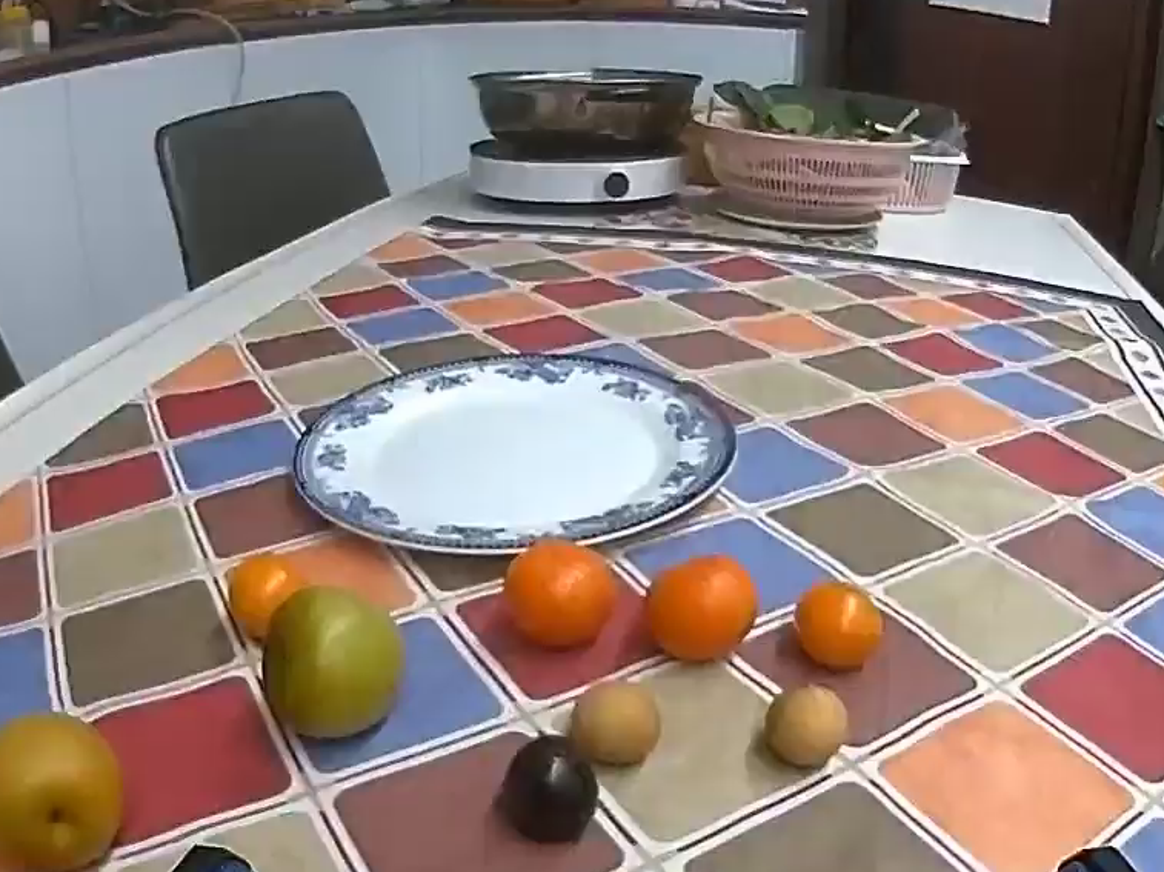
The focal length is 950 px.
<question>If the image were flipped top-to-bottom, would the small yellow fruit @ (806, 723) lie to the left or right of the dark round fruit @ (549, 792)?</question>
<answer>right</answer>
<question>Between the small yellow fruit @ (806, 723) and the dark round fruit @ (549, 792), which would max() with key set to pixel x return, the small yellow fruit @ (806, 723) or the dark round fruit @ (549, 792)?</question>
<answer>the small yellow fruit</answer>
